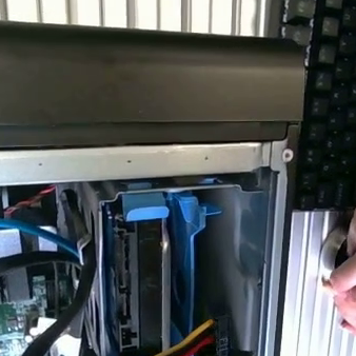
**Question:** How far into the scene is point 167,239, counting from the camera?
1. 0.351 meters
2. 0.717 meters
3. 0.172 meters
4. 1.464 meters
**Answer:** 3

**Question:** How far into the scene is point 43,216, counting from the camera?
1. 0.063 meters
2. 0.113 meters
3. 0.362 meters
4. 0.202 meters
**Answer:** 4

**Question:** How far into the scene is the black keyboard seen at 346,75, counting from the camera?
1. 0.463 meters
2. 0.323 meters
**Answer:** 2

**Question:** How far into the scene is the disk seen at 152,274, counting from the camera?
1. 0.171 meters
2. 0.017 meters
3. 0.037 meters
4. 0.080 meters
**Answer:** 1

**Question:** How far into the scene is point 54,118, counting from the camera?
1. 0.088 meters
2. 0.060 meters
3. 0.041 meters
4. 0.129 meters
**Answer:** 4

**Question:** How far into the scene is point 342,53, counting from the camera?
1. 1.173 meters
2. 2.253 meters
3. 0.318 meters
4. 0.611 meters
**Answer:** 3

